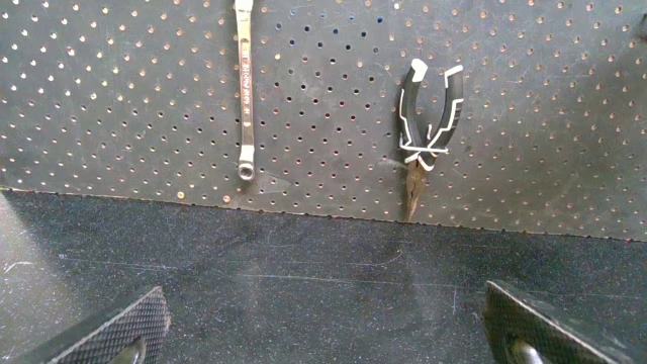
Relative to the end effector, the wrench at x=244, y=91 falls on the left.
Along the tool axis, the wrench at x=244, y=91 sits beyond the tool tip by 9.5 in.
